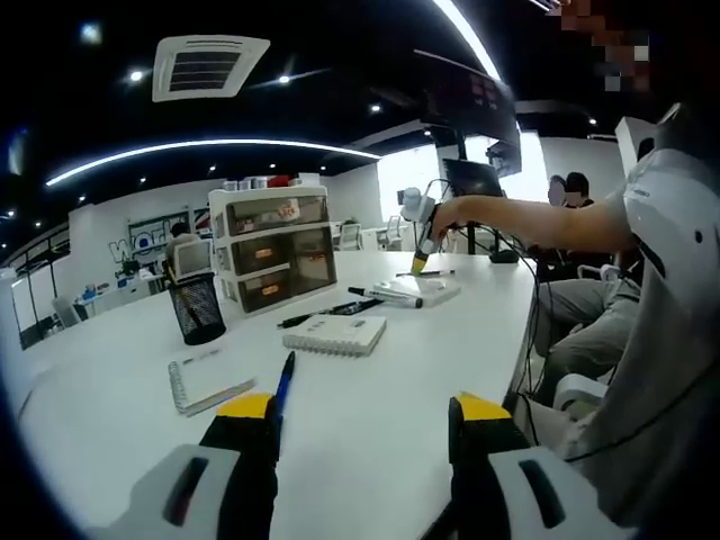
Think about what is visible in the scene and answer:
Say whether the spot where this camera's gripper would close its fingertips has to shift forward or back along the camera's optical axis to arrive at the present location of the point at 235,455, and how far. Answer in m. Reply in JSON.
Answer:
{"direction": "back", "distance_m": 0.070}

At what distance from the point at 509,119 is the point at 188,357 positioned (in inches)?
55.26

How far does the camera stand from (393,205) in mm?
5259

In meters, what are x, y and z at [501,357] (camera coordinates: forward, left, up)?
(0.203, -0.138, -0.075)

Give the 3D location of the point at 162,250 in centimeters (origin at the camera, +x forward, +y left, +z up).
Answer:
(363.3, 428.9, 69.9)

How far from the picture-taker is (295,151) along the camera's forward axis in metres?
4.573

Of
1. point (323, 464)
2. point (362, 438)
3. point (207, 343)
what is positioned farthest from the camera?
point (207, 343)

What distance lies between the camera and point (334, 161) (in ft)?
17.882

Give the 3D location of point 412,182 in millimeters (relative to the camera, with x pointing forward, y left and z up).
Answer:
(4893, -1059, 2240)

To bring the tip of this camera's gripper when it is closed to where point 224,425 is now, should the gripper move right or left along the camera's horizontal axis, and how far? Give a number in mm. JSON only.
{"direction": "left", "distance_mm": 54}

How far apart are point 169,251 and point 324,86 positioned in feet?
9.236

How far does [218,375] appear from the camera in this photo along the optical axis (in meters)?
0.203

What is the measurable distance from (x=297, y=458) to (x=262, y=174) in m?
6.364

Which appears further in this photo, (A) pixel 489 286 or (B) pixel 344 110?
(B) pixel 344 110

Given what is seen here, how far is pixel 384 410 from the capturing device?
0.164m

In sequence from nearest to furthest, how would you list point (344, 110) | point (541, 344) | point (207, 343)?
point (207, 343) → point (541, 344) → point (344, 110)

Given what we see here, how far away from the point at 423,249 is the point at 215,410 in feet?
1.533

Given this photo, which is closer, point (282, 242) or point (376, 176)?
point (282, 242)

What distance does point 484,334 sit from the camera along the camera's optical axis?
0.254 metres

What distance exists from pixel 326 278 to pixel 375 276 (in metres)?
0.133

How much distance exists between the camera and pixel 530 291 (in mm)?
362

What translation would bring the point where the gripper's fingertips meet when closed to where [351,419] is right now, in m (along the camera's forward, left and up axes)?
(0.033, 0.007, -0.051)

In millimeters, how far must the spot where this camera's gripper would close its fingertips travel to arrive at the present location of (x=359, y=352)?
126

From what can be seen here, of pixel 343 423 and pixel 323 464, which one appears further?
pixel 343 423

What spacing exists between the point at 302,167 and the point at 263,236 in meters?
5.997

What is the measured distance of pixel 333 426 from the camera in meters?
0.150

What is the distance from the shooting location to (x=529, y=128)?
113.23 inches
